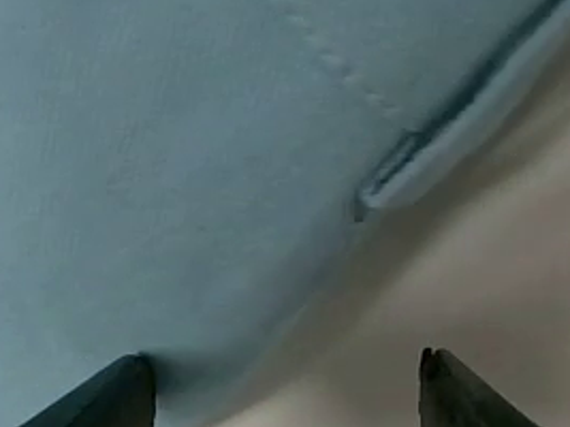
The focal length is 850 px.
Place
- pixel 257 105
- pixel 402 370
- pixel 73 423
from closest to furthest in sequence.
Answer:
pixel 73 423
pixel 257 105
pixel 402 370

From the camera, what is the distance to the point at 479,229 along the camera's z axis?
6.47 inches

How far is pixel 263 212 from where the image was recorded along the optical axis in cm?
16.0

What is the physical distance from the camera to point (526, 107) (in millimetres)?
153

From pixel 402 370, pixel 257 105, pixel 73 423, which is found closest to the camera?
pixel 73 423

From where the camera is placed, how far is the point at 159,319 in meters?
0.176

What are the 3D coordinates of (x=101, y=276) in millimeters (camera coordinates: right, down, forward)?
(-38, 13, 178)

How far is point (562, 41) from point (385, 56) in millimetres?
29

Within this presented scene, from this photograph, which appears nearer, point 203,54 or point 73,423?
point 73,423

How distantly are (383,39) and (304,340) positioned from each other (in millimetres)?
77

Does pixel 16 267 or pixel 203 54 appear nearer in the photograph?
pixel 203 54

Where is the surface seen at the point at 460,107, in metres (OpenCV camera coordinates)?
(0.029, -0.018, 0.142)

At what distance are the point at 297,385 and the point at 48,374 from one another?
5.7 centimetres

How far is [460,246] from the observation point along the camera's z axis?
0.167 metres

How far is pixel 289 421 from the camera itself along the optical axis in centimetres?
20.1

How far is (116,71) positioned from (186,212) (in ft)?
0.099

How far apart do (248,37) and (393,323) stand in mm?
68

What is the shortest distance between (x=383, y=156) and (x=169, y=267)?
0.168ft

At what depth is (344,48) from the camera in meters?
0.144

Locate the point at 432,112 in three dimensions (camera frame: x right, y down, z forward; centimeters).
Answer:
(2.5, -1.7, 14.3)

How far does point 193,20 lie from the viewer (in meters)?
0.157

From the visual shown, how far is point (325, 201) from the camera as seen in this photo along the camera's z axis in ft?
0.506
